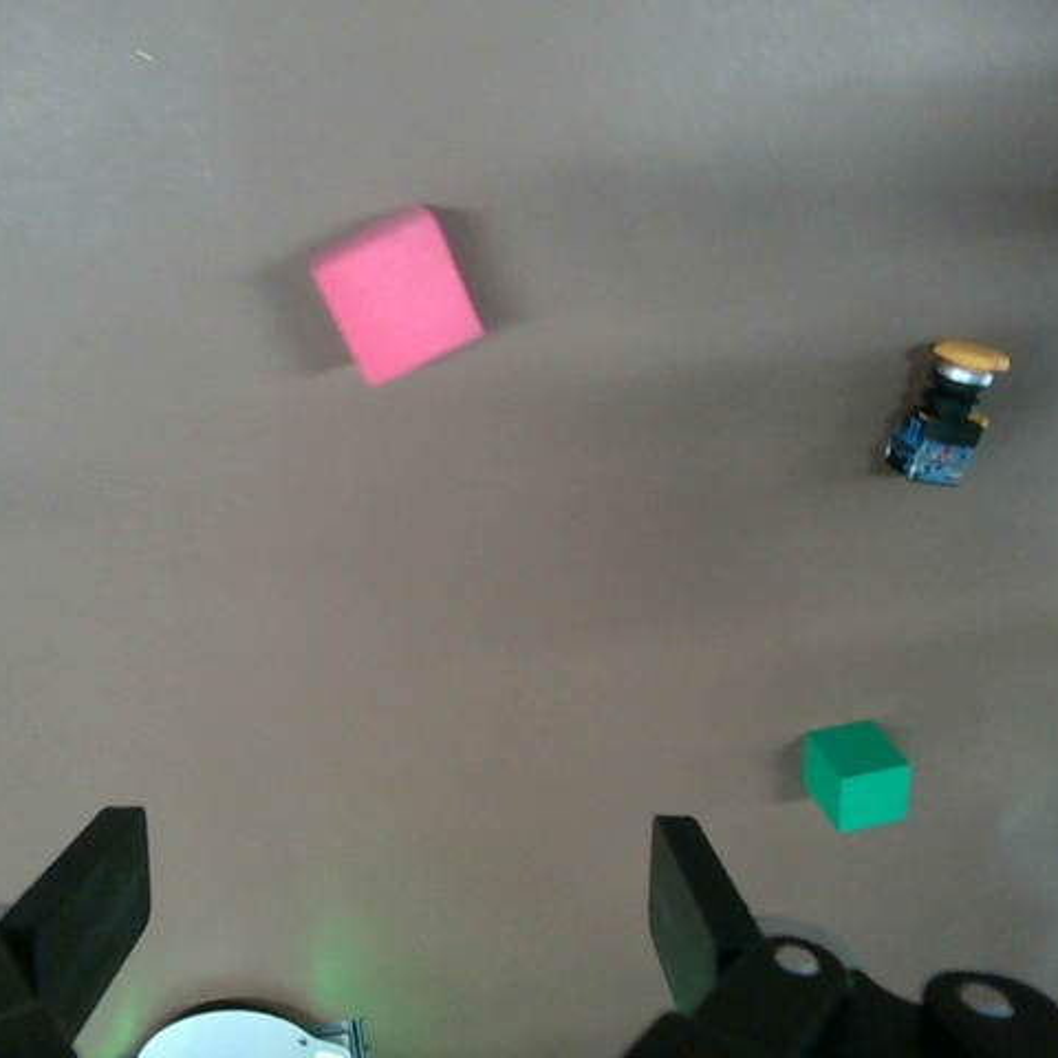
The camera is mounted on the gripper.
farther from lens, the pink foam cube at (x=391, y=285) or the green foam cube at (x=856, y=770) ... The green foam cube
